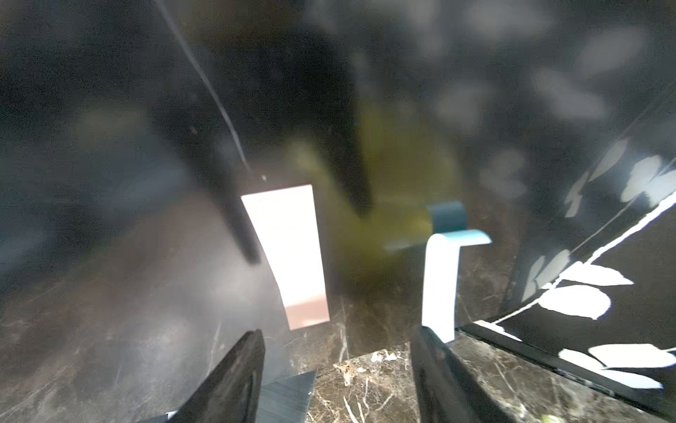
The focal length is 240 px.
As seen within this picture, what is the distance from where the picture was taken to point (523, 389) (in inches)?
15.67

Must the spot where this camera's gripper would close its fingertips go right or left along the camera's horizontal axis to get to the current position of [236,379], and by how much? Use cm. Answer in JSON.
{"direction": "left", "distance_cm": 3.0}

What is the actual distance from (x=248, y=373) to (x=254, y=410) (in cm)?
2.1

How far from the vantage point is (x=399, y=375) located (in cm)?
39.6

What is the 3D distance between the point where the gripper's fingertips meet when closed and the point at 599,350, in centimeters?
57.6

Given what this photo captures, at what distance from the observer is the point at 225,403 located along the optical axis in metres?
0.067

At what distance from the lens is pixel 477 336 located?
0.455 m

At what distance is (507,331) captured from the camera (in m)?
0.465

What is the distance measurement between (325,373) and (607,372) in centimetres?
50.9

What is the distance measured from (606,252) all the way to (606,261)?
0.046 ft

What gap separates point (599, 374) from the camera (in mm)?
432

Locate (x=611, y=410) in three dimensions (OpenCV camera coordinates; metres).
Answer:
(0.457, 0.314, 0.388)

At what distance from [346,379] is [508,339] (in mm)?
331

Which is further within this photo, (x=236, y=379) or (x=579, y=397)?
(x=579, y=397)

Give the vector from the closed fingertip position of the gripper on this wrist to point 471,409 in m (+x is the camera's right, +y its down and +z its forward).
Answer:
(0.034, -0.003, -0.037)

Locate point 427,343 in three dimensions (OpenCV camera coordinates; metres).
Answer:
(0.034, 0.045, 0.084)

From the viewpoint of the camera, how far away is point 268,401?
35.5 cm

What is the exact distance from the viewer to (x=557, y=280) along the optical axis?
341 millimetres

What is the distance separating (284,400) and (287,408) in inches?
0.42

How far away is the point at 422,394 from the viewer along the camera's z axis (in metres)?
0.087

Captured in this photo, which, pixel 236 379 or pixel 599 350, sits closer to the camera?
pixel 236 379

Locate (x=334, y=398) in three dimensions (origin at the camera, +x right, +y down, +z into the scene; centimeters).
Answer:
(0.3, 28.3, 37.1)

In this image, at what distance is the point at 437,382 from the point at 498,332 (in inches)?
20.73

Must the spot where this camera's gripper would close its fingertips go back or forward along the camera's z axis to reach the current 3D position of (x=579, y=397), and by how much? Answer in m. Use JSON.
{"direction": "forward", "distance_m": 0.301}
